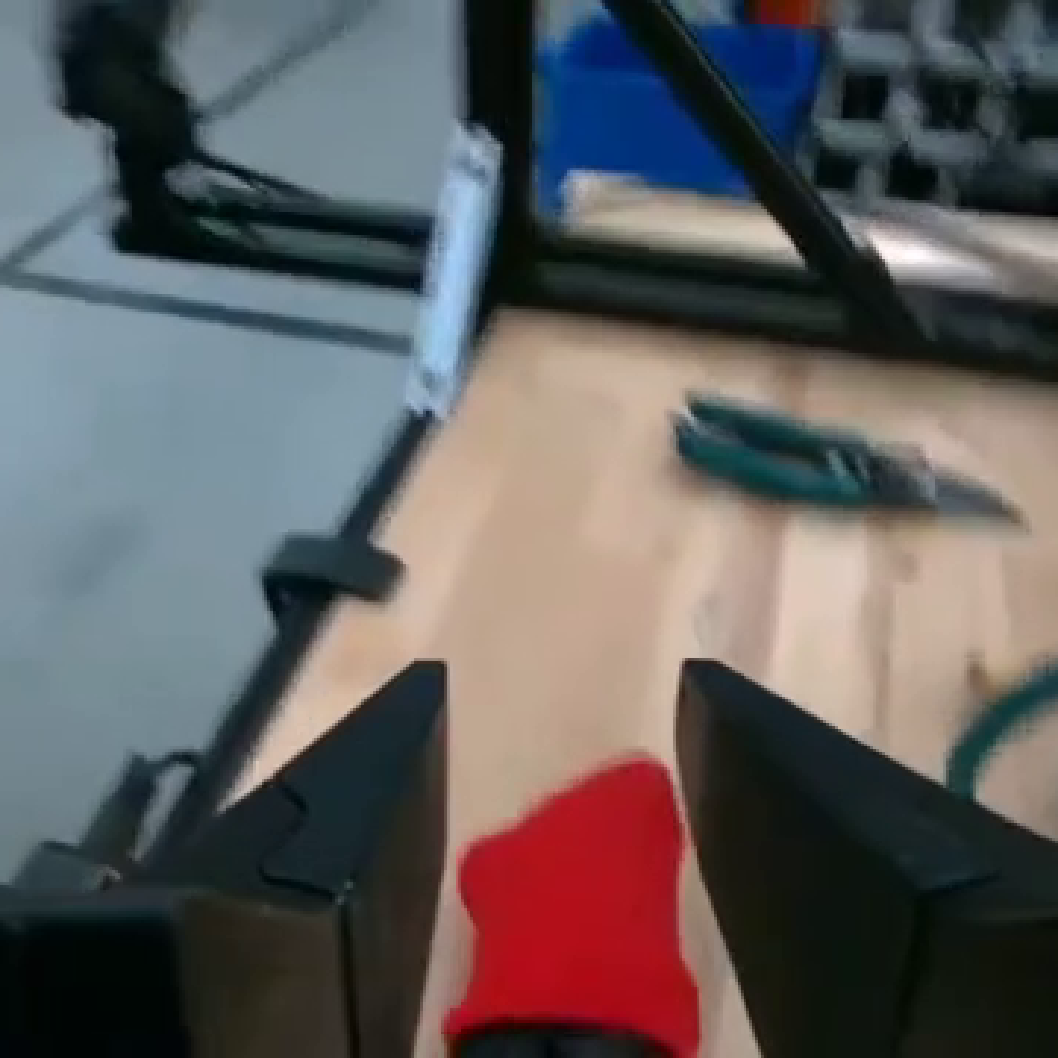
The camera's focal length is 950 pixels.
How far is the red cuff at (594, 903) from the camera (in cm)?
27.9
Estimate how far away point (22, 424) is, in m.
1.767
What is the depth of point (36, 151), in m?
2.651
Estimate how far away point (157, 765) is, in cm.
34.7
